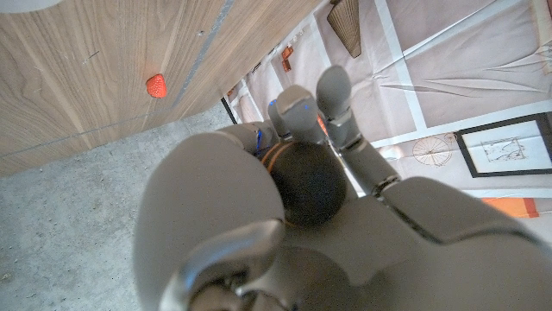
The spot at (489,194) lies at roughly 15 inches from the camera.
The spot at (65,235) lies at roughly 26 inches from the camera.
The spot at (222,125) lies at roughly 42 inches from the camera.
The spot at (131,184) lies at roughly 31 inches from the camera.
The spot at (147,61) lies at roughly 15 inches from the camera.
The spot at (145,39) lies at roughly 12 inches from the camera.
